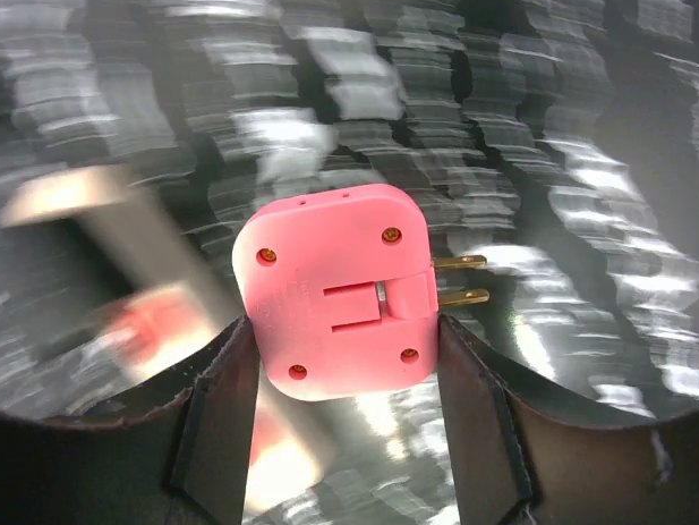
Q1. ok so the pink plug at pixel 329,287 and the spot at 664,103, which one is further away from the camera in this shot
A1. The spot at 664,103

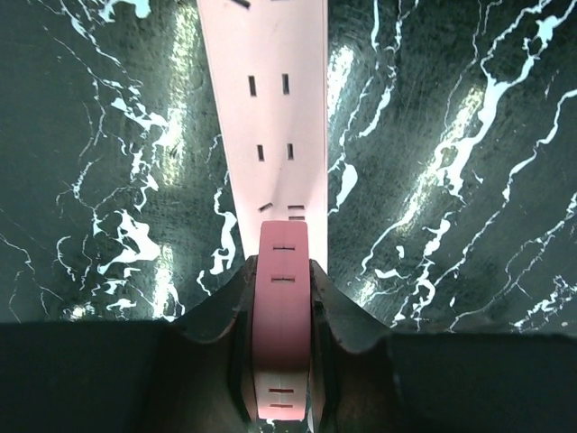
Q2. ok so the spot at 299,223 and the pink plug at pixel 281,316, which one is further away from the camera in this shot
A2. The spot at 299,223

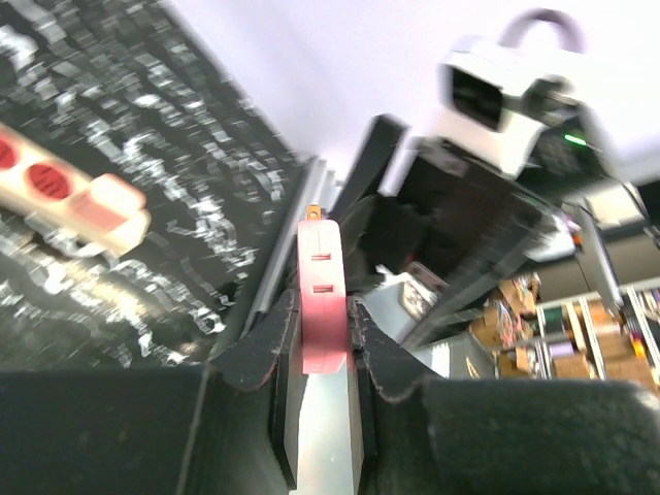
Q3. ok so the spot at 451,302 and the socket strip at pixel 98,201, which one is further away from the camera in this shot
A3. The socket strip at pixel 98,201

